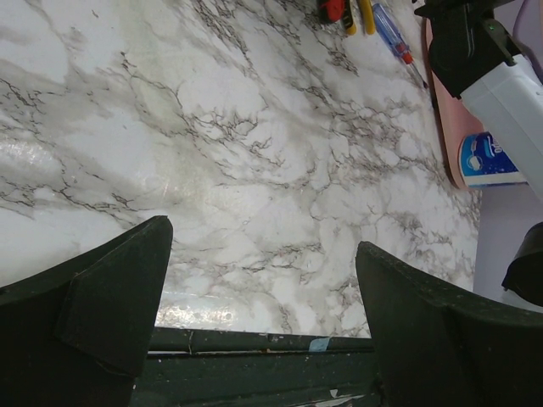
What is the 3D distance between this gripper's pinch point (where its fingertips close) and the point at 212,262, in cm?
19.7

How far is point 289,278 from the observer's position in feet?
1.322

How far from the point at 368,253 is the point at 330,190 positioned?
32.7 cm

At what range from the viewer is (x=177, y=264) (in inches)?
12.20

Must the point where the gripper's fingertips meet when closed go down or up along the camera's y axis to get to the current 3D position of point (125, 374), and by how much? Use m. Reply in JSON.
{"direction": "down", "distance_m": 0.035}

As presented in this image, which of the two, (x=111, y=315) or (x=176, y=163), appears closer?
(x=111, y=315)

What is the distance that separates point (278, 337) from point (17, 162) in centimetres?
31.0

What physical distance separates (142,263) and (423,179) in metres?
0.613

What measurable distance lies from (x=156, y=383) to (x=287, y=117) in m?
0.312

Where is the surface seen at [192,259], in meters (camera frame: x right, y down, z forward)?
(-0.078, 0.050, 0.320)

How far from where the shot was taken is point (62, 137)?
250mm

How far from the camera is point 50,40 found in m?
0.245

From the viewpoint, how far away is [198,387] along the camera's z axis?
32.3 centimetres

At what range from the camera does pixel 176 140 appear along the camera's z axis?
0.309m

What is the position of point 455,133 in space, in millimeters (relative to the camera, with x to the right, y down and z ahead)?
(362, -148, 657)

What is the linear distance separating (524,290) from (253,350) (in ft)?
0.994

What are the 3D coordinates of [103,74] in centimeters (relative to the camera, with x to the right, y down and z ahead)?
(-13.9, -10.9, 26.8)

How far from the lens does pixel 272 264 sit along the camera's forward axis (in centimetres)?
38.6

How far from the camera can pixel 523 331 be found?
0.051 metres

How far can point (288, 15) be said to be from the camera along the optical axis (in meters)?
0.402

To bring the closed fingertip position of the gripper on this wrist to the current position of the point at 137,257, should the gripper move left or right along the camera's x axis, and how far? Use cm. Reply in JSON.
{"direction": "left", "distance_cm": 4.1}

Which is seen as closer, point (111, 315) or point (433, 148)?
point (111, 315)

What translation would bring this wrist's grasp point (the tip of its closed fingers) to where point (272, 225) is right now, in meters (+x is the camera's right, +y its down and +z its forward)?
(0.005, 0.003, 0.236)

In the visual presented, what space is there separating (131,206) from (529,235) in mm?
428

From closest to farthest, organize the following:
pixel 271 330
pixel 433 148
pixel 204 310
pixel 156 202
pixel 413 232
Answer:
pixel 156 202 < pixel 204 310 < pixel 271 330 < pixel 413 232 < pixel 433 148

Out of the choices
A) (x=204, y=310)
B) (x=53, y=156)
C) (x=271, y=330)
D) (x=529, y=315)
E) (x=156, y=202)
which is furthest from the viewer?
(x=271, y=330)

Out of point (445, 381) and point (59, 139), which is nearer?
point (445, 381)
